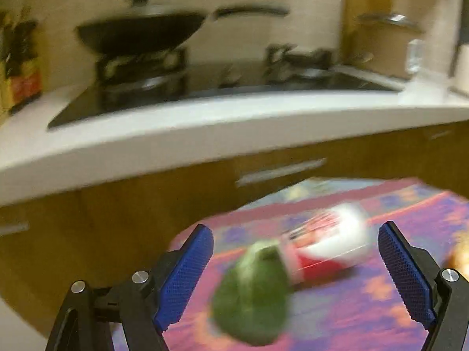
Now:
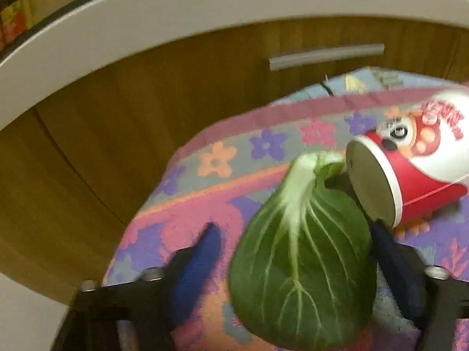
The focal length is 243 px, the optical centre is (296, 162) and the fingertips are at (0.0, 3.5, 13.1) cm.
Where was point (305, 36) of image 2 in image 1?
[264, 161]
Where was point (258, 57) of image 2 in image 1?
[231, 175]
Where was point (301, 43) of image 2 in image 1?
[263, 163]
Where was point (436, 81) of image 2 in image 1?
[365, 182]
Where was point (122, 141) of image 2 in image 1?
[137, 222]
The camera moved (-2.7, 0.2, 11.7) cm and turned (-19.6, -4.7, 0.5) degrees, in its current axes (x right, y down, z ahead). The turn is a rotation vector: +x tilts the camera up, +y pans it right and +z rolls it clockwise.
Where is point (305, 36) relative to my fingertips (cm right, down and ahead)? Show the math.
In image 1: (264, 161)
Lens distortion: too large to triangulate
Estimated depth: about 20.8 cm
Right of the camera: about 0.8 cm
Down from the camera: about -11.9 cm
Offset = (right, down, depth) - fingertips = (0.8, -11.9, 20.8) - (0.0, 3.5, 13.1) = (0.8, -15.4, 7.7) cm
Would the fingertips close on that exact spot? no
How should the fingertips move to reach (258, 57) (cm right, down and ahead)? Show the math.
In image 1: (231, 175)
Lens distortion: too large to triangulate
Estimated depth: about 20.4 cm
Right of the camera: about -3.5 cm
Down from the camera: about -9.5 cm
Offset = (right, down, depth) - fingertips = (-3.5, -9.5, 20.4) - (0.0, 3.5, 13.1) = (-3.5, -13.0, 7.3) cm
Would the fingertips close on that exact spot? no
